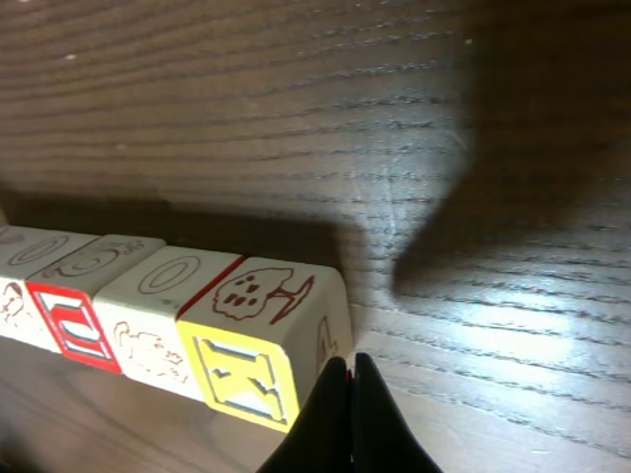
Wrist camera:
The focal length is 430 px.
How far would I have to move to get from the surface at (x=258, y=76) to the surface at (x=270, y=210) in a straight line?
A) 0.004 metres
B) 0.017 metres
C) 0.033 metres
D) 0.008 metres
C) 0.033 metres
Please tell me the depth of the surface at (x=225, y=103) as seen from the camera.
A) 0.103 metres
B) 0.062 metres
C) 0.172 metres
A) 0.103 metres
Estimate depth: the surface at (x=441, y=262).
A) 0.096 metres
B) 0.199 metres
A) 0.096 metres
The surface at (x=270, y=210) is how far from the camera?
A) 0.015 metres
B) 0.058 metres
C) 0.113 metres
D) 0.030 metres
C) 0.113 metres
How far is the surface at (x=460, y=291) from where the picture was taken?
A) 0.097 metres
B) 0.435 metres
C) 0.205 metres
A) 0.097 metres
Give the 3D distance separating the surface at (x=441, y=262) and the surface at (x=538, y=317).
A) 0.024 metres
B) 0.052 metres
A) 0.024 metres
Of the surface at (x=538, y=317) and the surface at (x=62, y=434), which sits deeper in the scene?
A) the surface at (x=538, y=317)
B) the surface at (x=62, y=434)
B) the surface at (x=62, y=434)
